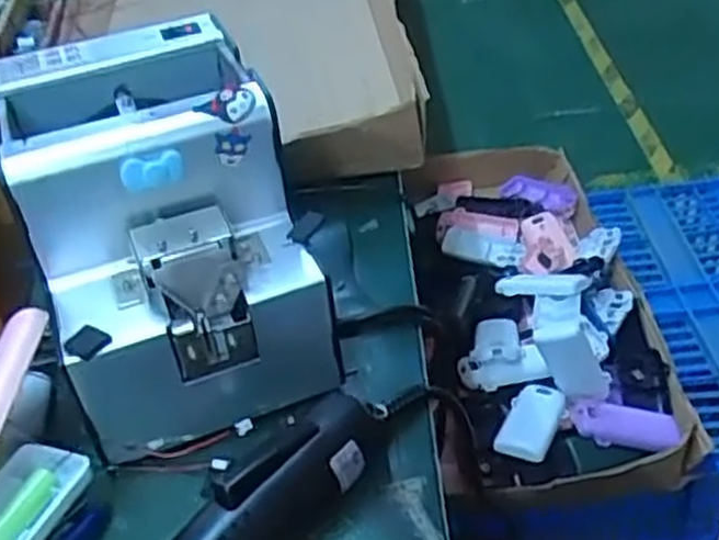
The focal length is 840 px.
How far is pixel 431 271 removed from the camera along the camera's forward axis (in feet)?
2.96

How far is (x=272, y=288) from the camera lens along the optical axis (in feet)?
1.31

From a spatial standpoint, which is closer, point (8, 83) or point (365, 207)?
point (8, 83)

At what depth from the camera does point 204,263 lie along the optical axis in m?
0.39

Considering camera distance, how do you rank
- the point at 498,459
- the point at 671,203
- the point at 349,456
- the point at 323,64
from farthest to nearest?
the point at 323,64
the point at 671,203
the point at 498,459
the point at 349,456

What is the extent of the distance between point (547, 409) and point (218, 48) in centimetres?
46.0

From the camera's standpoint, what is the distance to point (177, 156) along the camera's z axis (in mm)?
388

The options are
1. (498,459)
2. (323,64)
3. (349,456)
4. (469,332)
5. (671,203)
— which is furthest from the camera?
(323,64)

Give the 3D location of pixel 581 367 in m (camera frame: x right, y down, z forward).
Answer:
(0.210, 0.092, 0.789)

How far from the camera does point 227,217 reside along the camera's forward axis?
414mm

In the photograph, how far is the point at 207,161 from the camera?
398mm

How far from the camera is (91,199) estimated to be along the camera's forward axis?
38.8 cm

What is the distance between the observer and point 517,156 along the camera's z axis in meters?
1.06

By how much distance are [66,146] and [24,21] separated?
0.36 meters

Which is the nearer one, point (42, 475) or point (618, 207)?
point (42, 475)

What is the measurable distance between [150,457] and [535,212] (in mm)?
679

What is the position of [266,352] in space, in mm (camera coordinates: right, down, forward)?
(-45, 40, 406)

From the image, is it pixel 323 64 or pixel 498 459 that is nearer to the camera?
pixel 498 459

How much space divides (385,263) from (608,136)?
1.62 m

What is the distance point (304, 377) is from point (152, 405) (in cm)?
7.5

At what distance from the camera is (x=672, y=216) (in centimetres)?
104.5

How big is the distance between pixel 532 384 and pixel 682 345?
20.9 centimetres

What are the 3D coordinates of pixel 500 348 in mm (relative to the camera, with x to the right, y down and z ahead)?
(134, 75, 796)
